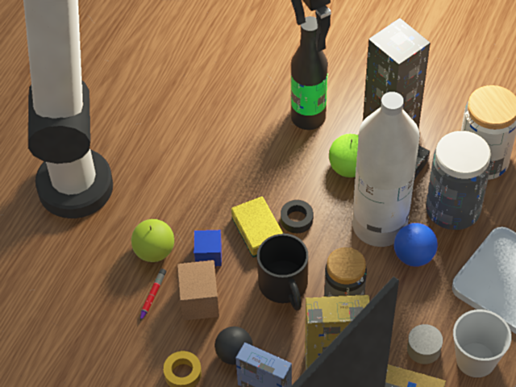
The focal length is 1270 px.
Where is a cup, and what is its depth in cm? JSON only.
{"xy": [480, 342], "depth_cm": 190.1}
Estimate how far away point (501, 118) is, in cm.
196.6
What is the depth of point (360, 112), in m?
2.166
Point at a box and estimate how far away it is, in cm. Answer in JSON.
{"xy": [397, 68], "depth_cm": 195.3}
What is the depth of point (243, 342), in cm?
186.0
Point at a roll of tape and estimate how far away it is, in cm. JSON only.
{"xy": [298, 208], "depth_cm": 204.4}
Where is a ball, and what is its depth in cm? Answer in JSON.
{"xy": [230, 343], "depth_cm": 185.6}
